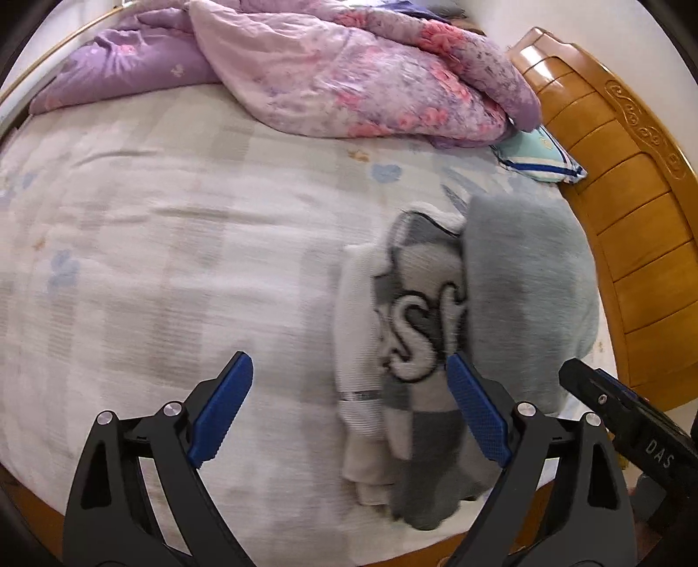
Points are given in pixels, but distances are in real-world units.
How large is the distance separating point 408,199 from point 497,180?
345 mm

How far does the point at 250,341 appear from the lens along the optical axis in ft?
0.941

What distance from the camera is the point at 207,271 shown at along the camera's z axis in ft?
0.988

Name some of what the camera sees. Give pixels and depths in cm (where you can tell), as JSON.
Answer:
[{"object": "folded grey-and-white checked garment", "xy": [410, 332]}, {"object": "wooden headboard", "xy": [628, 210]}, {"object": "light blue pillow", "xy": [541, 157], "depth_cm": 62.6}, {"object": "pale patterned bed sheet", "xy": [153, 244], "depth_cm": 28.8}]

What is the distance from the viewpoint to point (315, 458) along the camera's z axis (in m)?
0.252

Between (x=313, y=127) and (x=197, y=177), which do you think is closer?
(x=197, y=177)

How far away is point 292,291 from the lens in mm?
326

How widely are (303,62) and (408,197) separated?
37.1cm

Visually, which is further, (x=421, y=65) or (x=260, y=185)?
(x=421, y=65)

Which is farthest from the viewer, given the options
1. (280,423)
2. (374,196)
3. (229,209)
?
(374,196)

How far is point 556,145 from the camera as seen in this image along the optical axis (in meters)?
0.649

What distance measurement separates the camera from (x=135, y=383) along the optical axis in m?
0.220

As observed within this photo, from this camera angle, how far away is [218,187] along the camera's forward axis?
1.162 ft

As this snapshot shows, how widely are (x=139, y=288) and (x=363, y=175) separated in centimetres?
39.7

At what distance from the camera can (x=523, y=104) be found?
465 mm

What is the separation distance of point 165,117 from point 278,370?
21.07 inches

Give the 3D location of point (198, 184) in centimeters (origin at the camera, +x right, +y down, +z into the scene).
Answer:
(-23.0, -14.6, 34.5)

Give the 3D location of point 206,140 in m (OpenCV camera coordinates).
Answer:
(-0.254, -0.250, 0.382)
